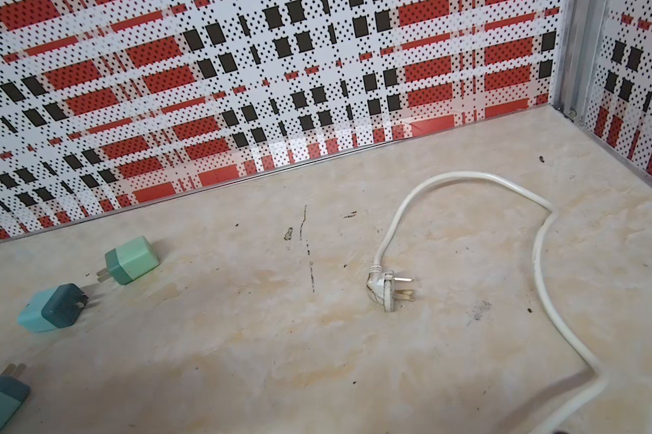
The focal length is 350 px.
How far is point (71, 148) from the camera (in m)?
0.522
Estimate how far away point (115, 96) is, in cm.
48.4
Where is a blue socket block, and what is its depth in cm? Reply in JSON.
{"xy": [52, 311], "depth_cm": 35.5}
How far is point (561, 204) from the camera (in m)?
0.347
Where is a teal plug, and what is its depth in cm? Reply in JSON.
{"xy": [131, 260], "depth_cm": 38.9}
